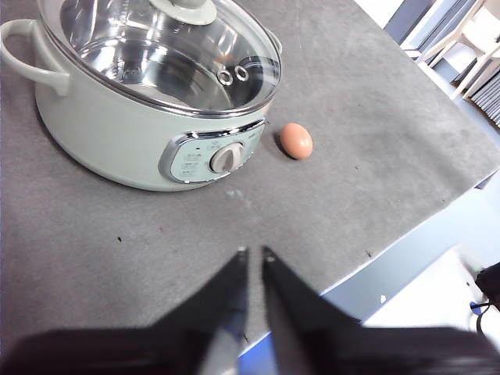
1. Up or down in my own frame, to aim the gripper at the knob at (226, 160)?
For pointing at the knob at (226, 160), the required vertical shift in the tool frame is down.
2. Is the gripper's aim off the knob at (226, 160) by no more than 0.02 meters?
No.
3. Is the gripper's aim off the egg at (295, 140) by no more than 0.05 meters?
No.
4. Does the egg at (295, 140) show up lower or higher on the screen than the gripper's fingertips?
The egg at (295, 140) is higher in the image.
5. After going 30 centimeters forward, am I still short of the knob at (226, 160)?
No.
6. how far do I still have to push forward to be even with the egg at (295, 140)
That'd be 39 centimeters.
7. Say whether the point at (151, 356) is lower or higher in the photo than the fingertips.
In the photo, the point at (151, 356) appears lower than the fingertips.
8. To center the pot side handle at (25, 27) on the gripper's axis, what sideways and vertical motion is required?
It's 20 centimeters to the left and 9 centimeters up in the gripper's frame.
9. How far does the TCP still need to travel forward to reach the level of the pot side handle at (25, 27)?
22 centimeters ahead.
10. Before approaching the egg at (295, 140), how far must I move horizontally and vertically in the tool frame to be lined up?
The alignment correction needed for the egg at (295, 140) in the gripper's own frame is 6 centimeters to the right and 4 centimeters down.
